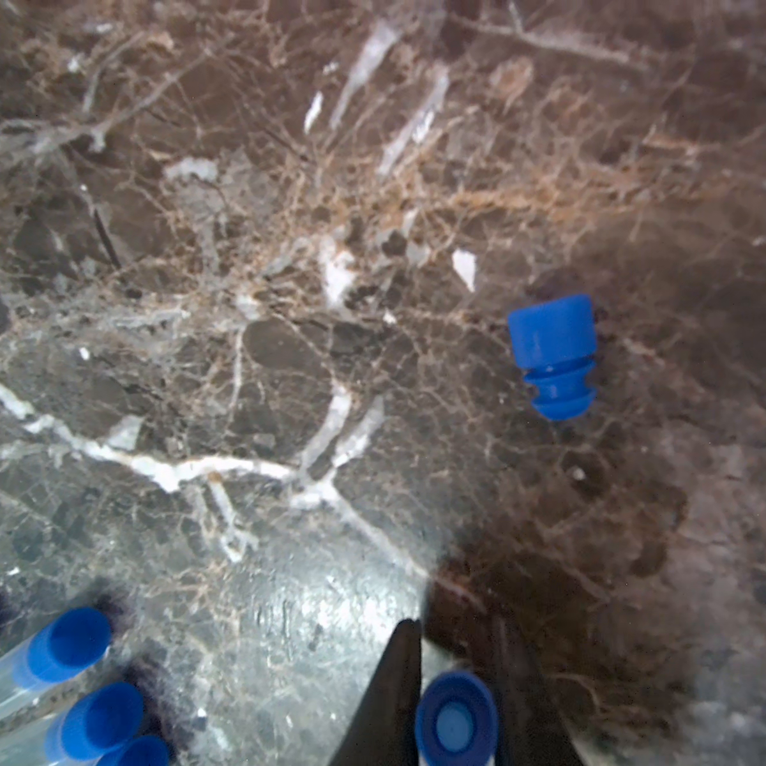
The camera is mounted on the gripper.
Edge to edge, how wide is the small bright blue plastic stopper @ x=69, y=645, in m? 0.014
What depth does the camera see the small bright blue plastic stopper @ x=69, y=645 at, in m? 0.115
